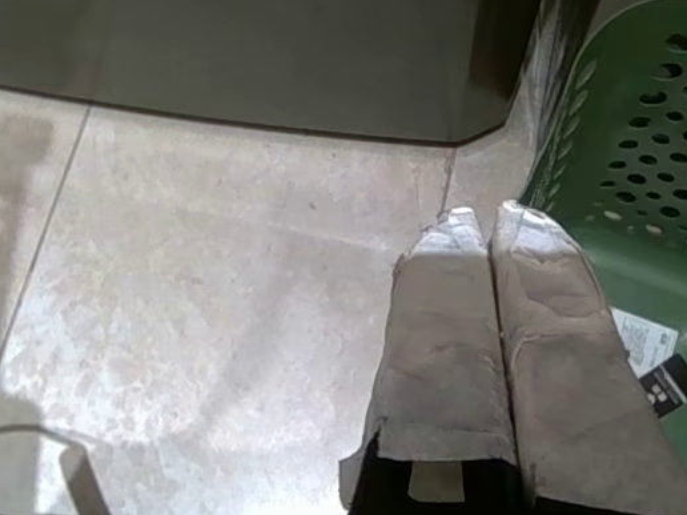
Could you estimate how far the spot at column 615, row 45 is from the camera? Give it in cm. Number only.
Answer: 50.0
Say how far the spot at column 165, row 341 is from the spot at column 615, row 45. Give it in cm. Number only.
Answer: 44.6
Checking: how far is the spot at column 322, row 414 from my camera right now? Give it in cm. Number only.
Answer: 72.5
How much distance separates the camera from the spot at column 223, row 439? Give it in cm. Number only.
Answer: 72.2
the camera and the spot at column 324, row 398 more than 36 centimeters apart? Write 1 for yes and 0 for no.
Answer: 1
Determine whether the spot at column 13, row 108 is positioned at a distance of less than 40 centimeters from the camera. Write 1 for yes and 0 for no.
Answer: 0
